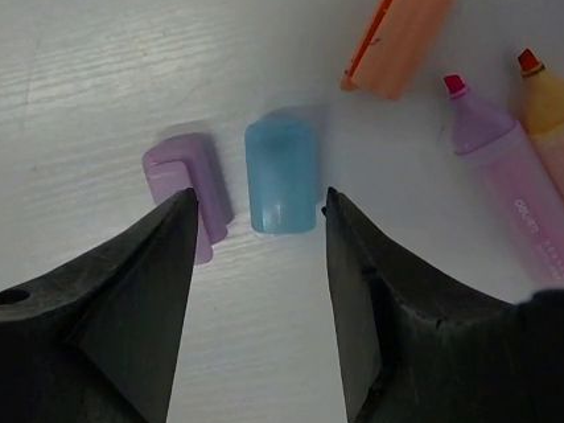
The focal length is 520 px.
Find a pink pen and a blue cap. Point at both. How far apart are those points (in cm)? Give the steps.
Pink pen: at (488, 138), depth: about 17.3 cm
Blue cap: at (280, 142), depth: about 17.7 cm
Difference in the image plane: about 6.9 cm
Depth difference = 17.7 - 17.3 = 0.4 cm
Distance = sqrt(difference in the image plane^2 + depth difference^2) = sqrt(6.9^2 + 0.4^2) = 6.9 cm
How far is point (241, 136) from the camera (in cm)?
19.3
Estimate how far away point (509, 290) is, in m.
0.200
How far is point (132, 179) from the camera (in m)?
0.203
